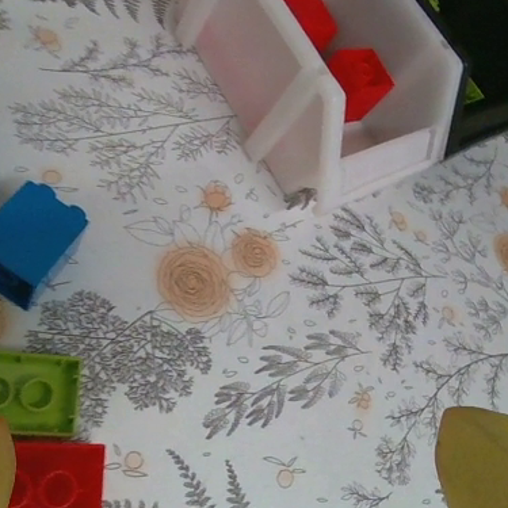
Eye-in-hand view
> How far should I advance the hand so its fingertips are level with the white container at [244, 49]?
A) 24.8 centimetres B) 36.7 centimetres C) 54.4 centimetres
A
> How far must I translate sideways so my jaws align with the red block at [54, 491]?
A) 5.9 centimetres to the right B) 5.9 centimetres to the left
B
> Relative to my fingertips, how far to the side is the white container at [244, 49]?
1.4 centimetres to the right
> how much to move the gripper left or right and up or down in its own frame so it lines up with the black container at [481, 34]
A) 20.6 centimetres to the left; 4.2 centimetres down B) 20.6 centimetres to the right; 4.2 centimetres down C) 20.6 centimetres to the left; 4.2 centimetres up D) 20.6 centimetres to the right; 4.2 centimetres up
D
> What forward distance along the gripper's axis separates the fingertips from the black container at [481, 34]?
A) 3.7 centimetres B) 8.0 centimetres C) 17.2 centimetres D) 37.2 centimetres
D
